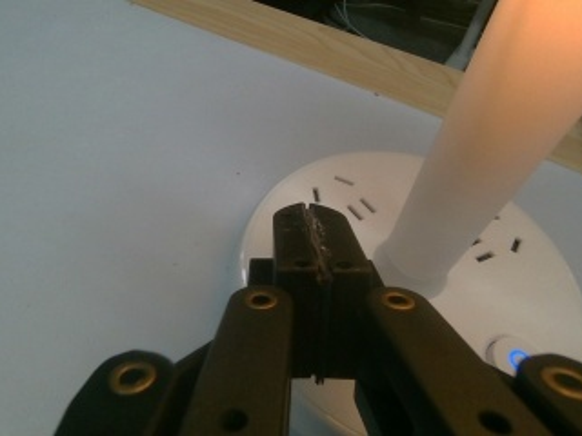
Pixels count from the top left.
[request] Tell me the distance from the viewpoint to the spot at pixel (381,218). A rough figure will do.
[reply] 15 centimeters
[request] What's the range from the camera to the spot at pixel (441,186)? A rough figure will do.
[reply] 10 centimeters
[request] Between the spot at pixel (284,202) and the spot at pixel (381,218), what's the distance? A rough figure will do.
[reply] 4 centimeters
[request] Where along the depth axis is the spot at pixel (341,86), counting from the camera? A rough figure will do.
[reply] 25 centimeters
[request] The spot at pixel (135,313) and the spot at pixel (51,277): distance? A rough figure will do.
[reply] 4 centimeters
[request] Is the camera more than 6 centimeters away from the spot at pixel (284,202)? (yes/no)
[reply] yes
